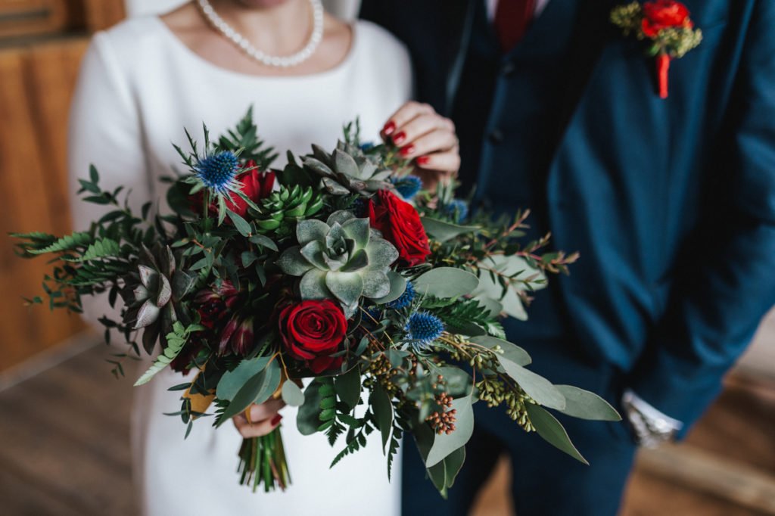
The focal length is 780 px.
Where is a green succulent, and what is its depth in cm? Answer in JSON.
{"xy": [340, 259], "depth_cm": 74.6}
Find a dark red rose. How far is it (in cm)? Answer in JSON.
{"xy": [249, 188], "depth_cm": 79.7}
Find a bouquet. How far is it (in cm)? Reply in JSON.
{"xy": [321, 301], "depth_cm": 74.8}
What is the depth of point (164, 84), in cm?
109.7
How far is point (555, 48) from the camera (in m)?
1.124
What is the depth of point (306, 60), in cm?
118.1
